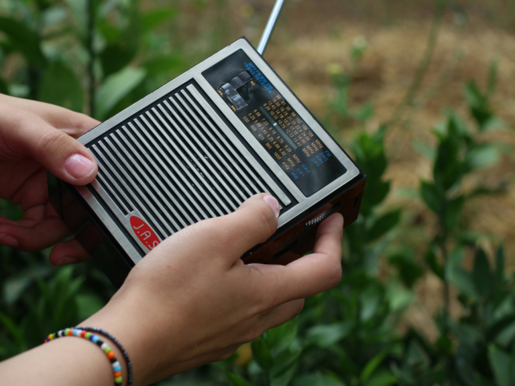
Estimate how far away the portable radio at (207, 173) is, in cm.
52.0
